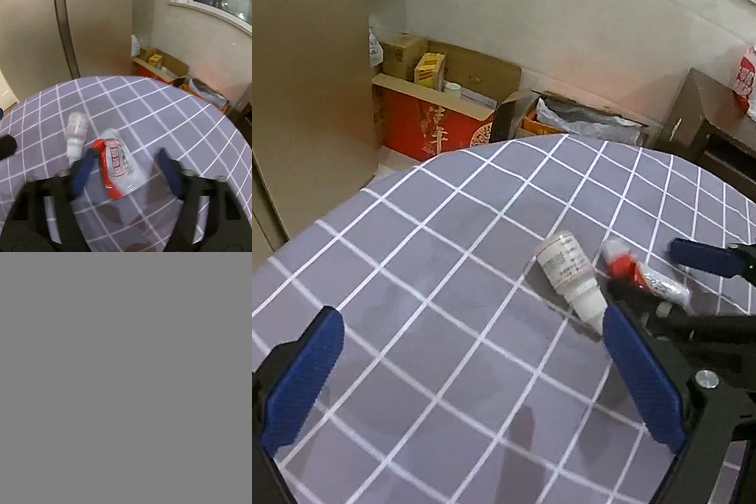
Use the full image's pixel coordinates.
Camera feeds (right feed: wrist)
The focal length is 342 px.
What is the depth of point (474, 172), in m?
0.239
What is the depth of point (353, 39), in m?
0.771
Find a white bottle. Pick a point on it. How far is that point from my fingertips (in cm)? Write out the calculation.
Where the fingertips would meet: at (470, 303), depth ≈ 13.1 cm
White bottle: at (571, 274), depth ≈ 16.9 cm
Ahead = object depth - fingertip depth = 16.9 - 13.1 = 3.8 cm
Right of the fingertips ≈ 5.1 cm
Down from the fingertips ≈ -0.4 cm
Distance = sqrt(ahead^2 + right^2 + down^2) = sqrt(3.8^2 + 5.1^2 + (-0.4)^2) = 6.4 cm
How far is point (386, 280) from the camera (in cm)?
17.6
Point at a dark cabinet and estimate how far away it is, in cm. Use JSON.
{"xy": [724, 132], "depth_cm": 51.9}
